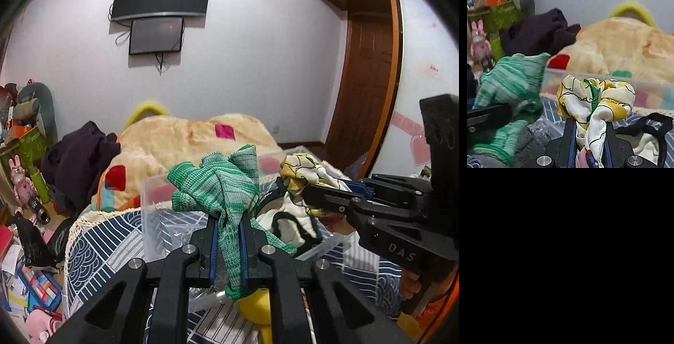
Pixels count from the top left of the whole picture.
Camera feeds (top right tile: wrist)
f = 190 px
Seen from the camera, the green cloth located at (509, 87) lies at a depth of 14.9 cm.
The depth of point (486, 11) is 137.0 cm.
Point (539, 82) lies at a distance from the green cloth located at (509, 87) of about 2.5 cm.
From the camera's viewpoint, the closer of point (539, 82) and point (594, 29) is point (539, 82).
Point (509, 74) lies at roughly 15.5 cm from the camera.
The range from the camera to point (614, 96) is 11.9 cm.
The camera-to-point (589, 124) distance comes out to 10.6 cm.
